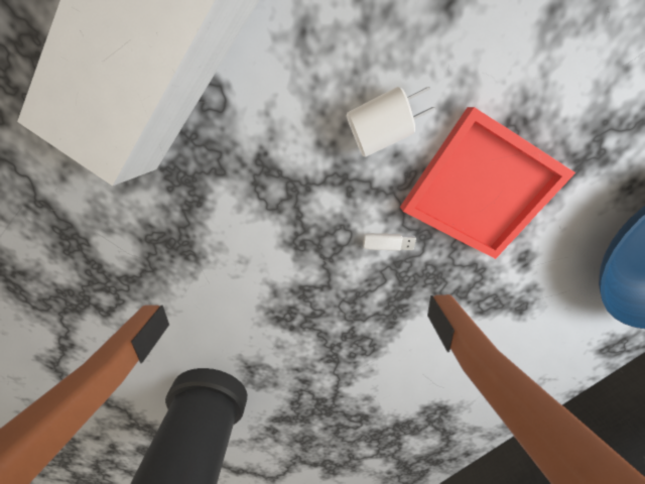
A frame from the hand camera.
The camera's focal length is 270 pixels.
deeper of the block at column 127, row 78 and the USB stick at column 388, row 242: USB stick
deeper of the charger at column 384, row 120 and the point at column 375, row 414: point at column 375, row 414
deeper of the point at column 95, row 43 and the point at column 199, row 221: point at column 199, row 221
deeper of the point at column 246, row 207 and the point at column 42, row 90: point at column 246, row 207
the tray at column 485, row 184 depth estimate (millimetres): 211
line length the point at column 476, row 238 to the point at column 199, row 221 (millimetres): 236
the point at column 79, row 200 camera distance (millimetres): 221
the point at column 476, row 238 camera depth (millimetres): 232
